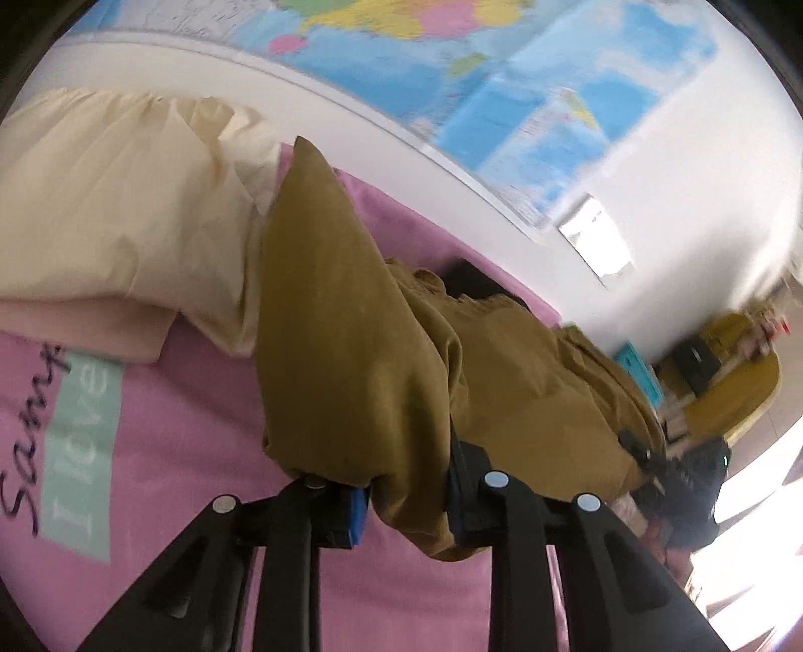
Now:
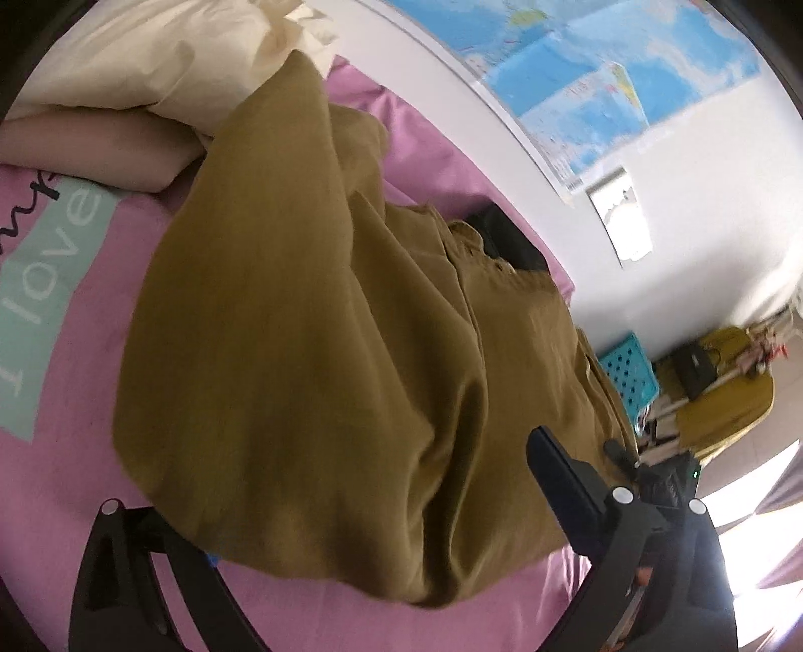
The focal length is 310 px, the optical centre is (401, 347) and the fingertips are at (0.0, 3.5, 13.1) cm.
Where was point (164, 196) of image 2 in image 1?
[160, 365]
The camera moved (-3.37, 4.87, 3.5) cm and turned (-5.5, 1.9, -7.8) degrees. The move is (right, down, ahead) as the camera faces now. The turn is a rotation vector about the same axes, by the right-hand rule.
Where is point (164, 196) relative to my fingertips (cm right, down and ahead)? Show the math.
In image 1: (160, 365)
Lens distortion: too large to triangulate
Depth by eye: about 11.3 cm
Right of the camera: about -12.5 cm
Down from the camera: about -8.0 cm
Offset = (right, down, depth) - fingertips = (-12.5, -8.0, 11.3) - (0.0, 3.5, 13.1) = (-12.5, -11.5, -1.8) cm
If I closed now, would that point be between the fingertips? no
